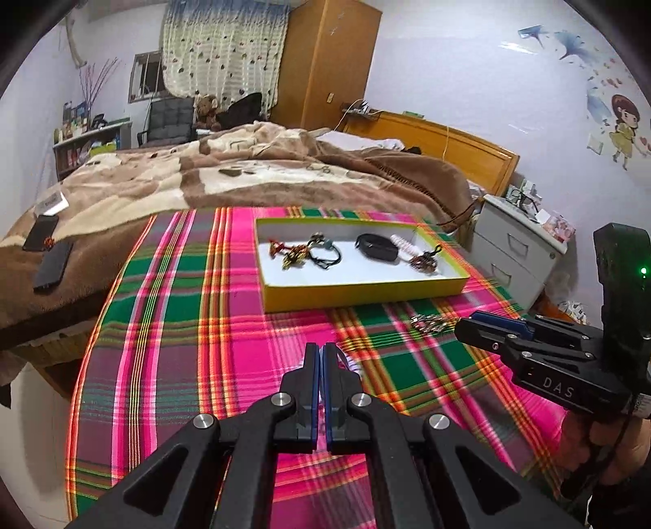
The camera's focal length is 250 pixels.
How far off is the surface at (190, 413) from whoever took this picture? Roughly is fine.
Close to 6 in.

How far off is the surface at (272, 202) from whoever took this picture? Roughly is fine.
Close to 24 in.

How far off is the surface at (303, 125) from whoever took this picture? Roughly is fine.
Close to 69 in.

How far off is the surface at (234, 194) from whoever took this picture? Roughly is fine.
Close to 24 in.

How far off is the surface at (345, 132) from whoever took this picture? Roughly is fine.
Close to 75 in.

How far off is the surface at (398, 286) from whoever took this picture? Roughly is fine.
Close to 11 in.

